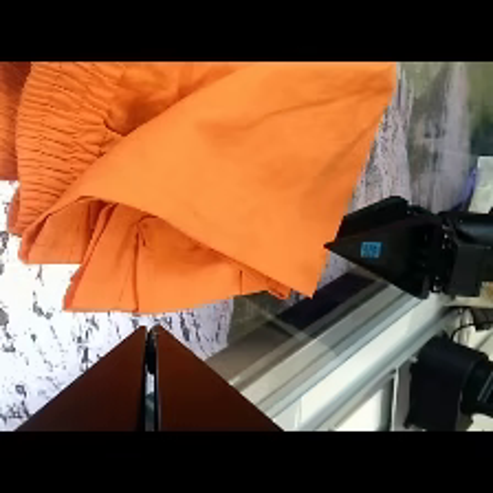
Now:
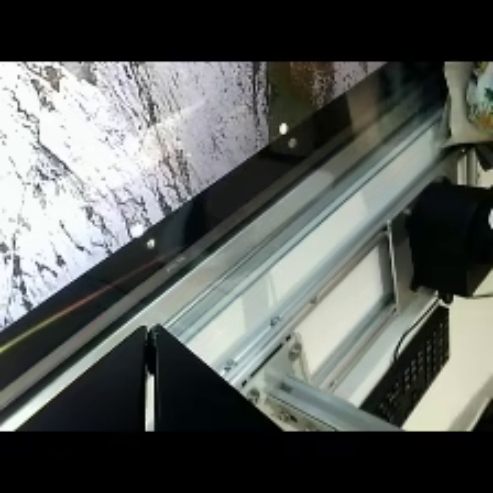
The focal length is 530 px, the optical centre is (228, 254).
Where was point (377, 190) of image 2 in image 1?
[390, 338]
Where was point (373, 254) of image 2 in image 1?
[377, 395]
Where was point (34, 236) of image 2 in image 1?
hidden
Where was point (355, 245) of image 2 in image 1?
[367, 384]
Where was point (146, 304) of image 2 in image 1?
hidden
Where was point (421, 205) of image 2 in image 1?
[425, 355]
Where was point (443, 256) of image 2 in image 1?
[437, 405]
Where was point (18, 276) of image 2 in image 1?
hidden
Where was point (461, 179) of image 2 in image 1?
[454, 336]
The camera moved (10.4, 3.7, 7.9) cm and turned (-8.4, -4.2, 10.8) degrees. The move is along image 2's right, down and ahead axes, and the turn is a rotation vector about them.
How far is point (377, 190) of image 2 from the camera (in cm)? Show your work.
Match in image 1: (390, 338)
Lens distortion: small
Without the rotation = (390, 338) rotated by (8.4, 4.2, -10.8) degrees = (438, 225)
Shift in x = 438 − 377 = 61 px
Pixels from centre = 438 − 228 = 210 px
Depth = (focal length × move right − pixels from centre × move ahead) ÷ shift = (530 × 10.4 − 210 × 7.9) ÷ 61 = (5512 − 1659) ÷ 61 = 3853 ÷ 61 = 63.2 cm
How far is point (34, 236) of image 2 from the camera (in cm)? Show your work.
Match in image 1: hidden, so can't triangulate
Estimated depth ≈ 37.3 cm
